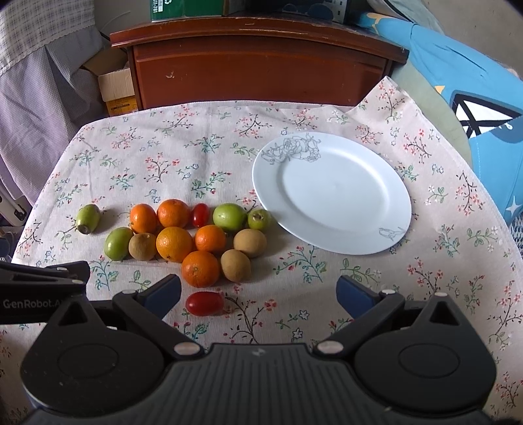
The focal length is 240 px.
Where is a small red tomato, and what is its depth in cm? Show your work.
Location: (204, 303)
Endpoints: (185, 303), (224, 303)
Apparent span = 224 - 185 = 39 px
Real span ≈ 3.1 cm
Depth = focal length · real span / apparent span = 240 · 3.1 / 39 = 19.1 cm
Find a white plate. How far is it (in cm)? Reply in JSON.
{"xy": [332, 193], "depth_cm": 28.4}
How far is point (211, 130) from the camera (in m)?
0.350
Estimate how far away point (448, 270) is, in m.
0.225
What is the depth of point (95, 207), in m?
0.231
